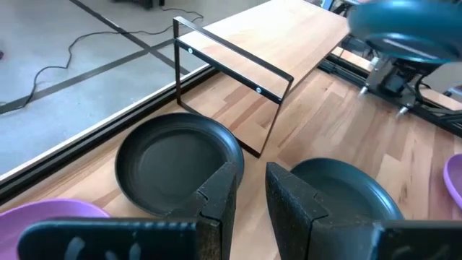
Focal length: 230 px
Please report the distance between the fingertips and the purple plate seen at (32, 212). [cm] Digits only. 31.5
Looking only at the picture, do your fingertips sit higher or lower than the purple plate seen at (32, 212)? higher
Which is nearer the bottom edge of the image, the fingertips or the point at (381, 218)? the point at (381, 218)
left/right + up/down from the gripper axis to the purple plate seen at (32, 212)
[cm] left: 25.3, down: 13.3
